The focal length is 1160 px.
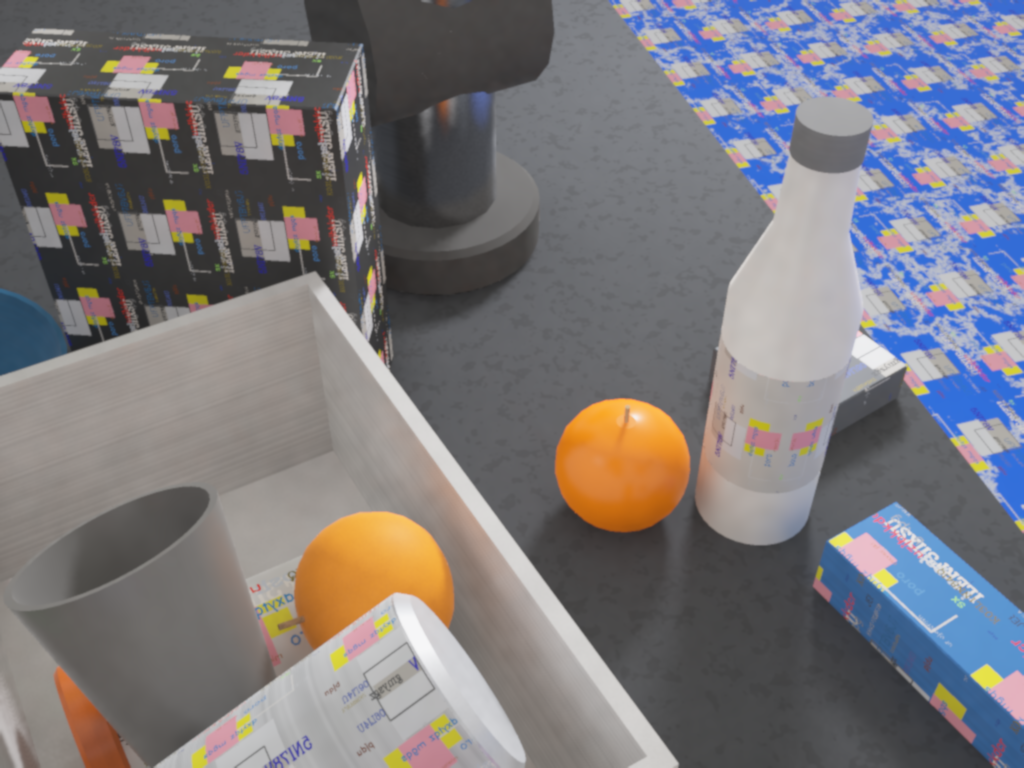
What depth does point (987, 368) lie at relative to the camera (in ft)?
6.594

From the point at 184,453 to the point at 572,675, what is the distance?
10.26 inches

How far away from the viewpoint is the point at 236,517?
0.604 meters

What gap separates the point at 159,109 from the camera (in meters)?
0.521

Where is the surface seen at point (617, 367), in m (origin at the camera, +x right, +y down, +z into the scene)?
(0.063, -0.010, 0.692)

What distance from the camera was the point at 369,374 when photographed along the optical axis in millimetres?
516

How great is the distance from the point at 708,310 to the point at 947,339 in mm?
1486

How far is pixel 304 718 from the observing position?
1.173 ft

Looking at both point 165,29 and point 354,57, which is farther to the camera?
point 165,29

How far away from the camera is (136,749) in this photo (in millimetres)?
412

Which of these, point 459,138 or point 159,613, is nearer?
point 159,613

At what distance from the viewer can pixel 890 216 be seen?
2.340m

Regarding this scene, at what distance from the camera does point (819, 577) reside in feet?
1.858

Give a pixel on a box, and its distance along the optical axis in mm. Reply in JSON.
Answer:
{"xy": [192, 175], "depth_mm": 544}

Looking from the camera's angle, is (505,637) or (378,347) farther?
(378,347)

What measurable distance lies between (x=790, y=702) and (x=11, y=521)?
0.376 m

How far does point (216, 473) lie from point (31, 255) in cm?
27.2

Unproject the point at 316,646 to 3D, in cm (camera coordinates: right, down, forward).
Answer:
(-7.5, 10.0, 44.2)
